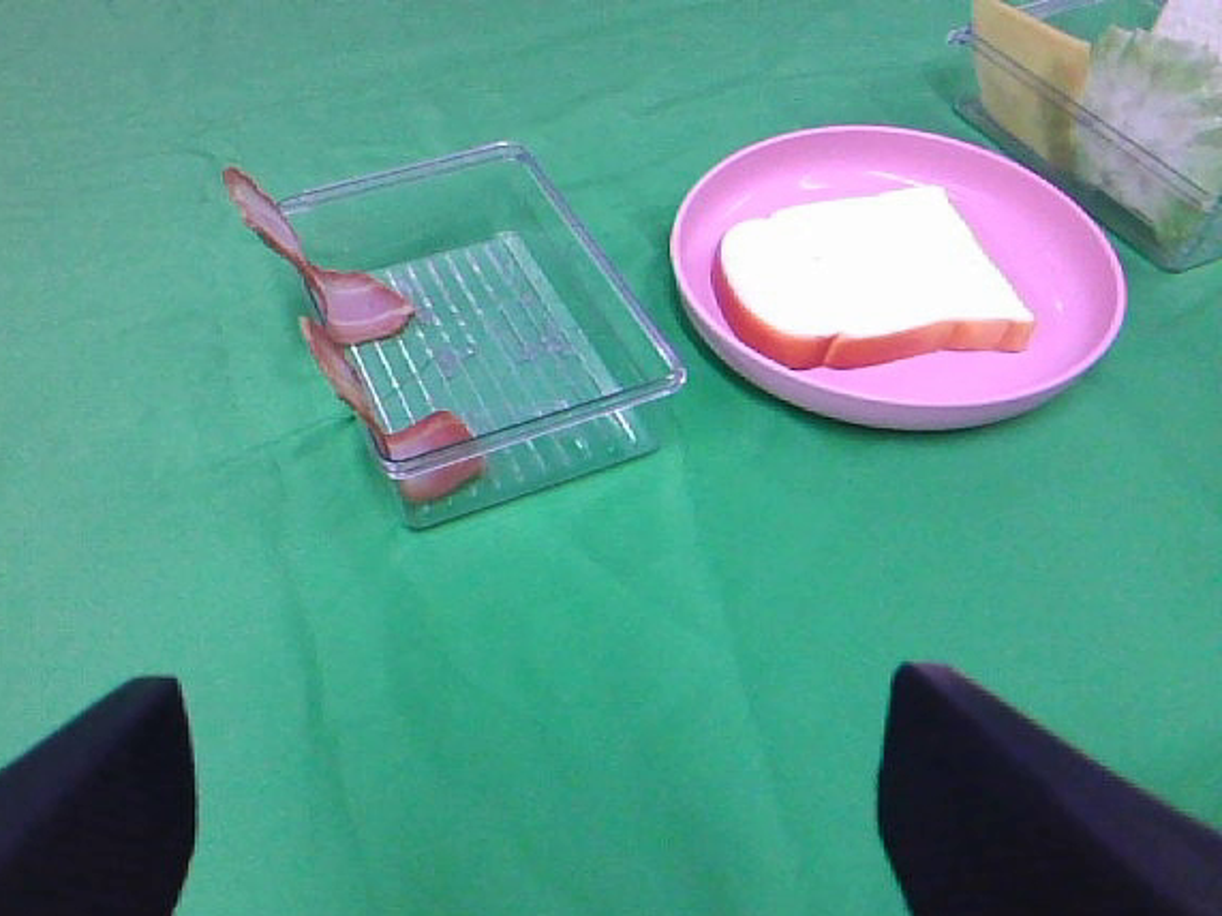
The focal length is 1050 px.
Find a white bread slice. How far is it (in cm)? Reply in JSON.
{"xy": [859, 279], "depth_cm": 50.5}
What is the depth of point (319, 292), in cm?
49.0
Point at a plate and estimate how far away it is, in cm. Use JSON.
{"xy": [1058, 257], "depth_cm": 53.3}
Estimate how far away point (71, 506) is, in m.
0.457
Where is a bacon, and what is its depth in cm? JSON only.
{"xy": [362, 311], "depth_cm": 53.0}
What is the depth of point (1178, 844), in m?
0.081
